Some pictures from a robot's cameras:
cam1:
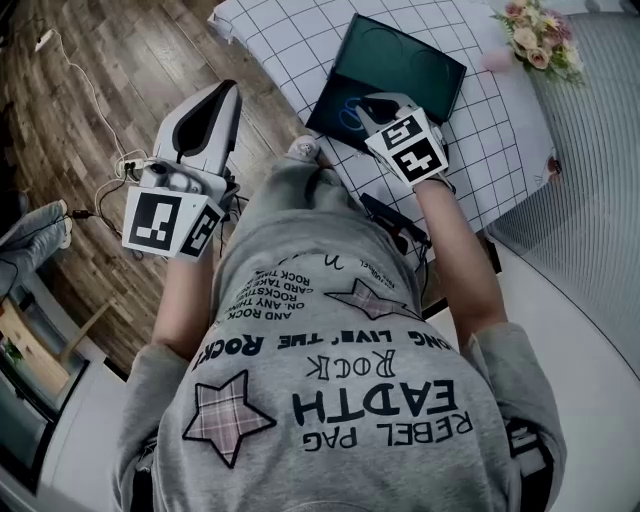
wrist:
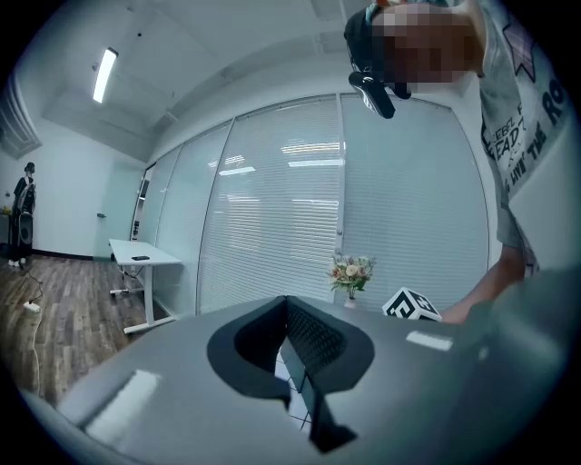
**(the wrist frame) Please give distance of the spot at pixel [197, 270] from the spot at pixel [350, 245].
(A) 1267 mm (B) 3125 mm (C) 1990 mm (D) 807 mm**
(A)

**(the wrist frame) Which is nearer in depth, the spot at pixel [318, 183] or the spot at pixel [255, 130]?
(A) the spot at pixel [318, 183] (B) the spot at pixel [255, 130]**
(A)

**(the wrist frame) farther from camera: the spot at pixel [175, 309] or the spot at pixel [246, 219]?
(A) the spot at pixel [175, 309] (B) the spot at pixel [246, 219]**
(A)

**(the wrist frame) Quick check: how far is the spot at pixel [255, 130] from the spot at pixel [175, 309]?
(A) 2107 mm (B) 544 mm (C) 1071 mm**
(A)

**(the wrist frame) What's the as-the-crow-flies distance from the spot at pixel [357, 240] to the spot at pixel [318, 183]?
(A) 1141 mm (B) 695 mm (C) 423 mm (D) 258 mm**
(C)

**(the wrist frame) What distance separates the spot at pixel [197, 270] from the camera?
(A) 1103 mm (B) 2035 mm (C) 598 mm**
(A)

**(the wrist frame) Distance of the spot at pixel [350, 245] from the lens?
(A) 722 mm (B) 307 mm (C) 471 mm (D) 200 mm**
(A)

